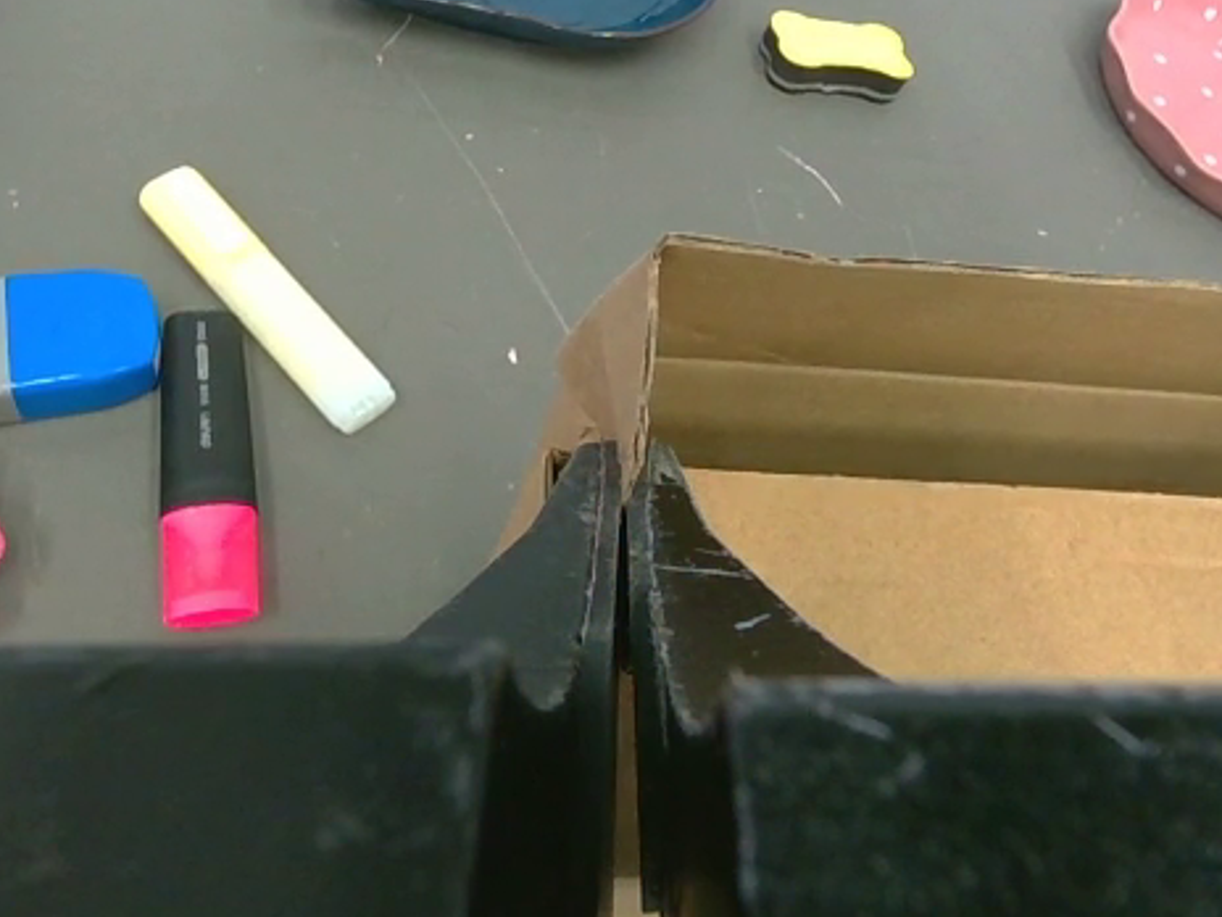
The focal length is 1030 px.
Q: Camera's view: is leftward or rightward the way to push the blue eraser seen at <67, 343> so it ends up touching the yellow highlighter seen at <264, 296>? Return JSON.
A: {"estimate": "rightward"}
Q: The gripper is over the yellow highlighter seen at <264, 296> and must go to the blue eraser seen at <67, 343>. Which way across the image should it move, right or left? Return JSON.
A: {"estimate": "left"}
